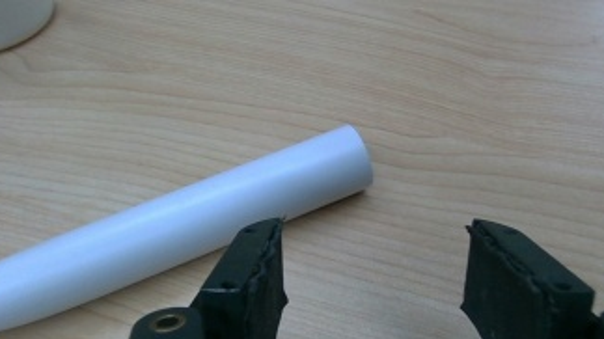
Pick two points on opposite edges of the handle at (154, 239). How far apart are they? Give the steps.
True size ≈ 2.5 cm
Edge pixels: (140, 203), (166, 269)
Size in the image = √((166 - 140)² + (269 - 203)²) = 71 px
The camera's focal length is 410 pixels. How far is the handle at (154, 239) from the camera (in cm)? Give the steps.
Depth = focal length · true size / size in the image = 410 · 2.5 / 71 = 14.4 cm
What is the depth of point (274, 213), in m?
0.148
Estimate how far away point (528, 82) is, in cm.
19.6
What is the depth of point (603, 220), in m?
0.152
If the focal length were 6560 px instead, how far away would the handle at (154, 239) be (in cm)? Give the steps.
Depth = focal length · true size / size in the image = 6560 · 2.5 / 71 = 231.0 cm
